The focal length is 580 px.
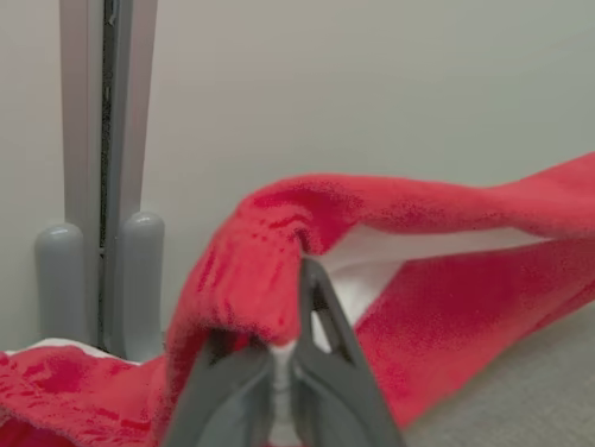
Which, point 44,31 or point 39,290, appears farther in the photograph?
point 39,290

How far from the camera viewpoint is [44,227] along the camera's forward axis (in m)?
0.486

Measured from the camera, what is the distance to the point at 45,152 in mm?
448

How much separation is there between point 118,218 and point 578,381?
364mm

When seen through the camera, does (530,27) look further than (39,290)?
Yes

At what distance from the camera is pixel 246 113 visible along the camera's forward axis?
1.791 feet

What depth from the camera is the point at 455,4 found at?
0.623 meters

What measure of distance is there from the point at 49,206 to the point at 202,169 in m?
0.143

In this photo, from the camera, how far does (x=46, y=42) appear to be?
15.83 inches

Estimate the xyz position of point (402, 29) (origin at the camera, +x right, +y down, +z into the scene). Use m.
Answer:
(0.106, -0.198, 0.598)

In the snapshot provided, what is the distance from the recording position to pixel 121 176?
47.2cm

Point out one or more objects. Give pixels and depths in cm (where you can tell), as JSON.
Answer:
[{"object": "garment", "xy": [483, 256]}, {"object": "grey vertical post", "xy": [81, 79], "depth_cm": 43.2}]

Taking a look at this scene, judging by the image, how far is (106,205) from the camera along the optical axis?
1.608 ft

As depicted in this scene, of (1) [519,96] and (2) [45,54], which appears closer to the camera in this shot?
(2) [45,54]

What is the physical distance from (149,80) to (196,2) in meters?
0.070

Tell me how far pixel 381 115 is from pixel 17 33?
1.287 ft

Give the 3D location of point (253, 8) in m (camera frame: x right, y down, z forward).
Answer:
(-0.037, -0.178, 0.485)

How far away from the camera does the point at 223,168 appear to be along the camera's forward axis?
1.867 ft
